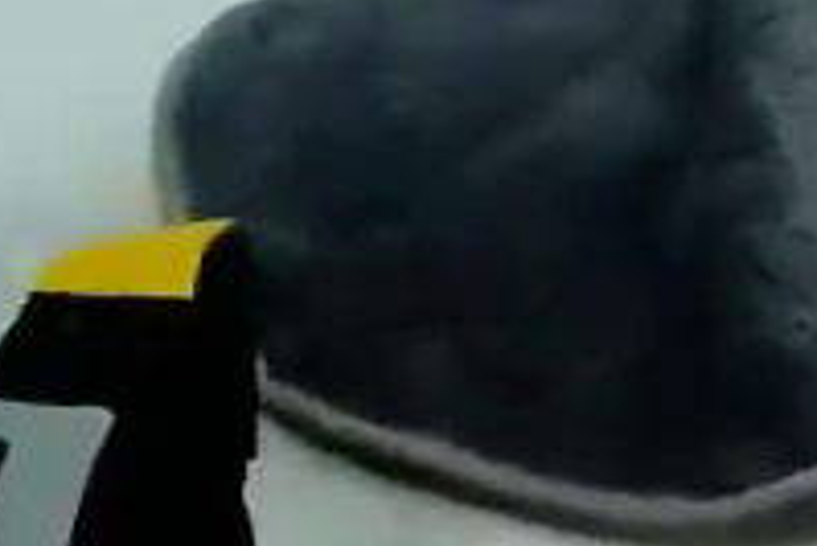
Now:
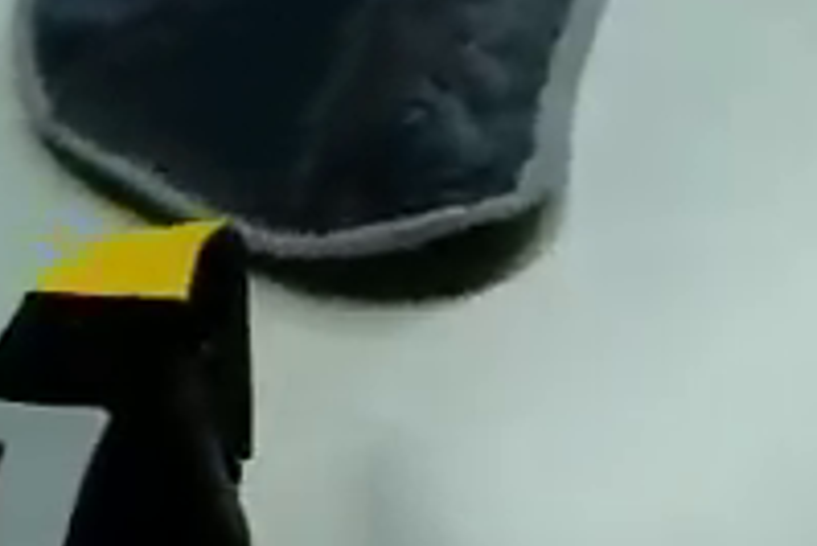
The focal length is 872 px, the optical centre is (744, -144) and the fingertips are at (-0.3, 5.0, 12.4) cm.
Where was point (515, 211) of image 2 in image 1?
out of view
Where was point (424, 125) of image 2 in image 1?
[813, 347]
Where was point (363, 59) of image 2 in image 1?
[704, 279]
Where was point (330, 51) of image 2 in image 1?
[651, 273]
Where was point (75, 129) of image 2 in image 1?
[308, 389]
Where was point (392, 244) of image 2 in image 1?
[813, 493]
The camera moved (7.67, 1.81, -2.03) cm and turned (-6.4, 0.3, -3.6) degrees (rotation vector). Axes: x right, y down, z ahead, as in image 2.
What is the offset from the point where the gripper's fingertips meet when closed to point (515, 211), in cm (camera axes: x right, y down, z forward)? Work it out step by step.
Match in image 1: out of view, so can't triangulate
Estimated depth ≈ 16.6 cm
Right of the camera ≈ -4.8 cm
Down from the camera ≈ 7.4 cm
Offset = (right, down, depth) - fingertips = (-4.8, 7.4, 16.6) - (-0.3, 5.0, 12.4) = (-4.5, 2.4, 4.2) cm
Between the fingers? no
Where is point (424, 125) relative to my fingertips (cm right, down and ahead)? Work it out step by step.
Match in image 1: (813, 347)
Lens distortion: too large to triangulate
Estimated depth ≈ 17.7 cm
Right of the camera ≈ -7.1 cm
Down from the camera ≈ 5.9 cm
Offset = (right, down, depth) - fingertips = (-7.1, 5.9, 17.7) - (-0.3, 5.0, 12.4) = (-6.8, 0.9, 5.3) cm
Between the fingers? no
